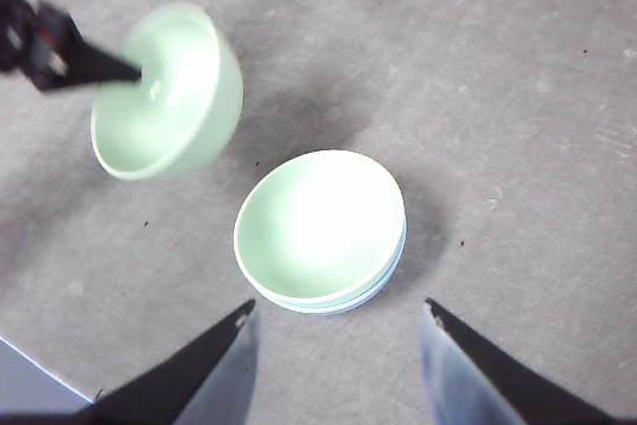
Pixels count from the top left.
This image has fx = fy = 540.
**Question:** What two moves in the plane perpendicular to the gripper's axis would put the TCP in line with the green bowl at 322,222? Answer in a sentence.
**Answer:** The alignment correction needed for the green bowl at 322,222 in the gripper frame is 1.5 centimeters to the left and 11.0 centimeters down.

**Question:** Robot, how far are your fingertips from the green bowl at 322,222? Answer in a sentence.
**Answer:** The gap between the jaw tips and the green bowl at 322,222 is about 34.0 centimeters.

